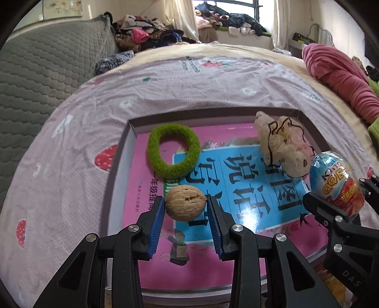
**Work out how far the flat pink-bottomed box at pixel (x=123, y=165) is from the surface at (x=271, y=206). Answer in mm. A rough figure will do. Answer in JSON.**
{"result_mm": 186}

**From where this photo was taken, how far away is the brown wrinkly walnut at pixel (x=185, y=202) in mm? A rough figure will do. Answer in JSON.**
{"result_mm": 110}

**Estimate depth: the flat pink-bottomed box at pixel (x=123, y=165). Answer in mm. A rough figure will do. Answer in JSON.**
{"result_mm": 177}

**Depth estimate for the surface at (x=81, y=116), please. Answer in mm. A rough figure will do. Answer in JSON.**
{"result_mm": 299}

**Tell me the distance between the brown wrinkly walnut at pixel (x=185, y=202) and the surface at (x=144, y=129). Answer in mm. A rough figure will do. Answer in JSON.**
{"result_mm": 152}

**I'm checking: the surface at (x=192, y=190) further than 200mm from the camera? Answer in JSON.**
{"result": false}

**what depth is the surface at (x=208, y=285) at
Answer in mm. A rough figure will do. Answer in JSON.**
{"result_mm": 100}

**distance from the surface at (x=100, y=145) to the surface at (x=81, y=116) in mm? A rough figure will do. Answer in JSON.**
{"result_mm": 171}

